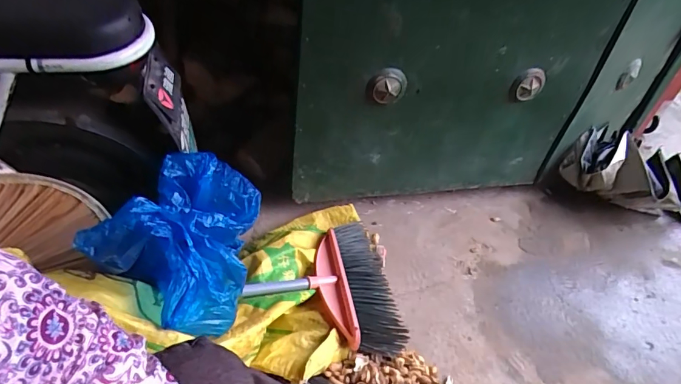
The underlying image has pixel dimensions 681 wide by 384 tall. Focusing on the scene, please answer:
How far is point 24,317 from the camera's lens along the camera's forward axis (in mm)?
233

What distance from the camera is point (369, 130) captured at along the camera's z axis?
3.330 ft

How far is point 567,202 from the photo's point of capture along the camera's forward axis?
1.22 meters

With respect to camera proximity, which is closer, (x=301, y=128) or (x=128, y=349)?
(x=128, y=349)

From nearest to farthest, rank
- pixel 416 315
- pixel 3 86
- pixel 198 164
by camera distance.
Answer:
pixel 3 86, pixel 198 164, pixel 416 315

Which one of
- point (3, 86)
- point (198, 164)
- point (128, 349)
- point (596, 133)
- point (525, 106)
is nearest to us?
point (128, 349)

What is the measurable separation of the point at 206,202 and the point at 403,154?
1.806ft

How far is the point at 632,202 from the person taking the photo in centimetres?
112.6

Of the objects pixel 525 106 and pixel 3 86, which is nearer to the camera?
pixel 3 86

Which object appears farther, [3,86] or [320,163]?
[320,163]

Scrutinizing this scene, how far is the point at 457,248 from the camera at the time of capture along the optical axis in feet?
3.48

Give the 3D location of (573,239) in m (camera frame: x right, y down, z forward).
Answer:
(0.619, 0.125, 1.098)

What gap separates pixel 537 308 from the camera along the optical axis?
0.93 metres

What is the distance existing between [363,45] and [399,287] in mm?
563

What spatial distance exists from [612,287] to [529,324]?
9.97 inches

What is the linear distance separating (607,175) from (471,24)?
59.0cm

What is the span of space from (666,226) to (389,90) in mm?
880

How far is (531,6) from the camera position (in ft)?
2.59

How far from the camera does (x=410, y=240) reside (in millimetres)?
1073

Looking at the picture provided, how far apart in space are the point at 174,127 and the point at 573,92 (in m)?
0.88

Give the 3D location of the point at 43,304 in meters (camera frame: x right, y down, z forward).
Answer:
(-0.178, 0.067, 0.248)

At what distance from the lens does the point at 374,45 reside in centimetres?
95.0

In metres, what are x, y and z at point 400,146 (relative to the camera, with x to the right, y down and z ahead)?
(0.155, -0.118, 1.065)
